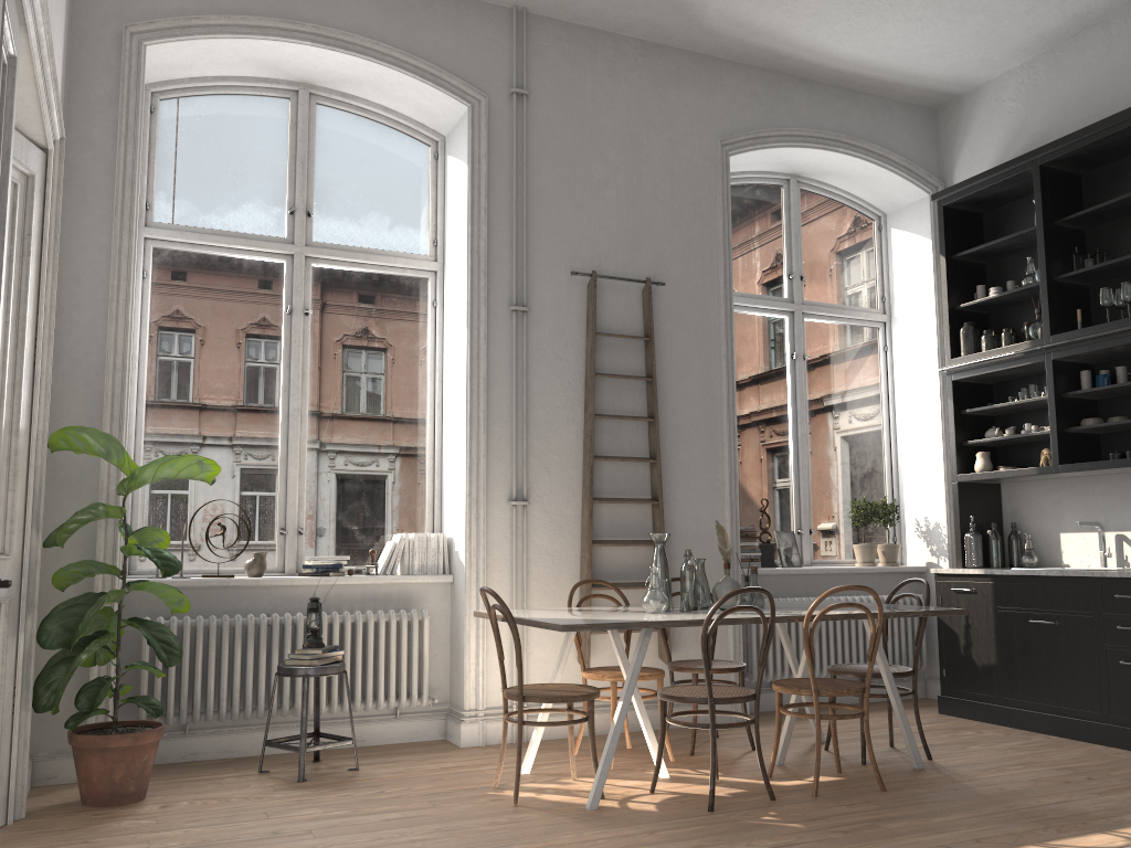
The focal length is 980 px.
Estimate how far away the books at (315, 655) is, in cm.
497.1
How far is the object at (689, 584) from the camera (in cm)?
490.3
